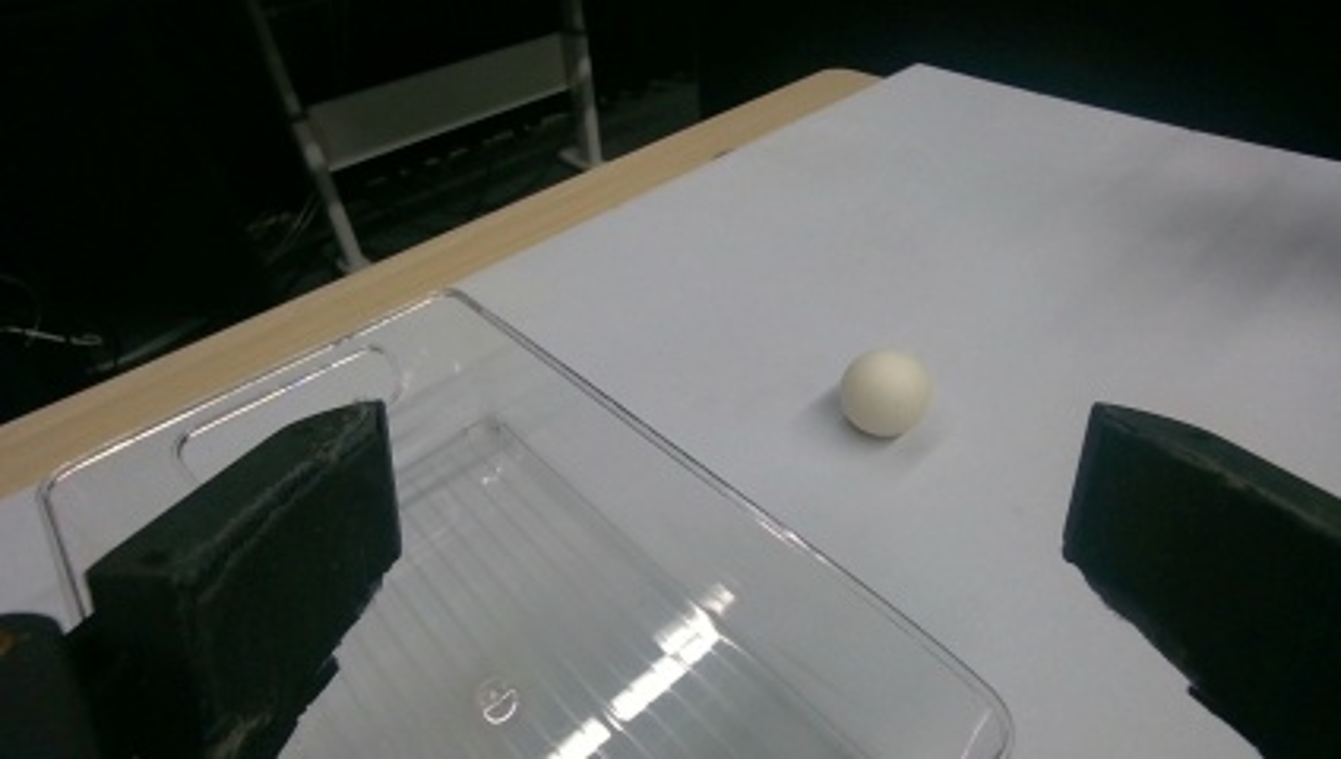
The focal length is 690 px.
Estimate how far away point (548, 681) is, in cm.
24.2
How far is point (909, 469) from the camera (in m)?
0.308
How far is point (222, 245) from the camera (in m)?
1.271
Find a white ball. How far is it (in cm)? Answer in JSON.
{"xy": [887, 384], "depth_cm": 29.9}
